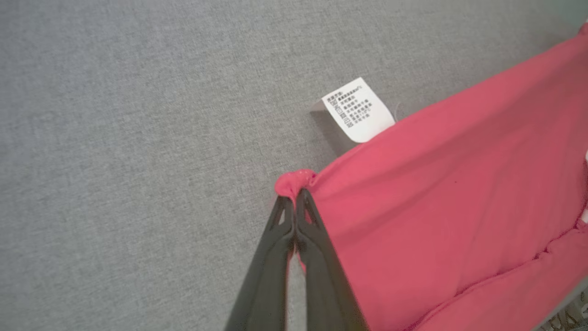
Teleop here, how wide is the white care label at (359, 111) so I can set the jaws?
My estimate is 2.8 cm.

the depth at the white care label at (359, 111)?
It's about 12.4 cm away.

